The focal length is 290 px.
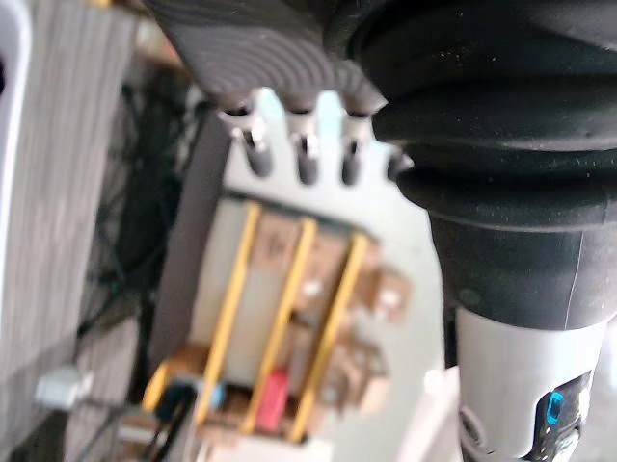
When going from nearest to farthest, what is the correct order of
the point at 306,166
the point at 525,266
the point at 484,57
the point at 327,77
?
the point at 484,57
the point at 525,266
the point at 327,77
the point at 306,166

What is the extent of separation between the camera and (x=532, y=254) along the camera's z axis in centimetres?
6.5

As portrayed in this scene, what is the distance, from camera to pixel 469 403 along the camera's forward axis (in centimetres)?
9.5

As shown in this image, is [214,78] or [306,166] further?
[306,166]

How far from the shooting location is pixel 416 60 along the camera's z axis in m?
0.055

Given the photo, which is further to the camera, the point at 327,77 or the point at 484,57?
the point at 327,77

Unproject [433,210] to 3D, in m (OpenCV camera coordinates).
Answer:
(0.027, -0.007, 0.069)

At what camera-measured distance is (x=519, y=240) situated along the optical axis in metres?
0.063

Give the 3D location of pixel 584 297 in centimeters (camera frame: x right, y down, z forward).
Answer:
(6.1, 1.3, 6.7)

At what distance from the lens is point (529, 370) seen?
0.077 metres

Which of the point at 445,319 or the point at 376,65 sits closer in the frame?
the point at 376,65

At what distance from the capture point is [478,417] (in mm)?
93

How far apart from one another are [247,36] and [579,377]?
122 millimetres

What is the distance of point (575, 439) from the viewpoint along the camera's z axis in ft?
0.289

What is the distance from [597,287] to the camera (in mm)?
65

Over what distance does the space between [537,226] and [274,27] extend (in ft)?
0.234

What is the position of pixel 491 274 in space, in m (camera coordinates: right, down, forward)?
(0.042, 0.008, 0.071)

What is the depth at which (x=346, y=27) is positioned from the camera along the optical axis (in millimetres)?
61

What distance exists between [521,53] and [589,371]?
8.2 centimetres

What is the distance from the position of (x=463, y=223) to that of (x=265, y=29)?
0.065 metres

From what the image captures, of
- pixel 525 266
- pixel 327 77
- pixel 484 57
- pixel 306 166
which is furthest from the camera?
pixel 306 166
